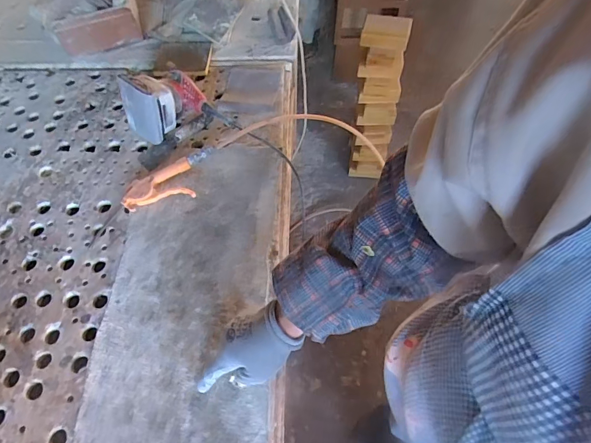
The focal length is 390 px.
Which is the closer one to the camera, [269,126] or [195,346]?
[195,346]

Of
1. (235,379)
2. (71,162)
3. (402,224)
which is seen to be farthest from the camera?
(71,162)

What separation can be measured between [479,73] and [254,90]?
0.649m

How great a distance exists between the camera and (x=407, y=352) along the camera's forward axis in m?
0.634

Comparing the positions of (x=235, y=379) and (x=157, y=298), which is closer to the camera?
(x=235, y=379)

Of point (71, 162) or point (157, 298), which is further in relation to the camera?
point (71, 162)

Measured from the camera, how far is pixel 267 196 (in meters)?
0.677

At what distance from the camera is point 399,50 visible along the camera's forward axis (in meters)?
1.032

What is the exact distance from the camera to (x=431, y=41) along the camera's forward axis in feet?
5.800

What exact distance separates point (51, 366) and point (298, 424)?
0.830 m

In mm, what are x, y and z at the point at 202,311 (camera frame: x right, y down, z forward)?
(-142, 136, 584)

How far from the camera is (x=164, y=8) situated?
0.916m

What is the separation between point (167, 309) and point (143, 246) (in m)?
0.120

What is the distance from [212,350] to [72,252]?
0.983 ft

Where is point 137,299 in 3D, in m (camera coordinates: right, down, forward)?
(-0.248, 0.121, 0.592)

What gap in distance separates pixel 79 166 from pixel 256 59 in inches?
17.14

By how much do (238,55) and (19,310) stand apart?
0.657 metres

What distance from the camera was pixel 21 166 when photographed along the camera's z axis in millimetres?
719

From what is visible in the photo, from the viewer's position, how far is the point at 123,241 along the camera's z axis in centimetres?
64.0

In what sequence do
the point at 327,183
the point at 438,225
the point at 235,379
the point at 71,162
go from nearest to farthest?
the point at 438,225 → the point at 235,379 → the point at 71,162 → the point at 327,183

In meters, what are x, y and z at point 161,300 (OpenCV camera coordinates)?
(-0.210, 0.123, 0.596)

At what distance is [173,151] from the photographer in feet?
2.408

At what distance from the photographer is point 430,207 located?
12.17 inches
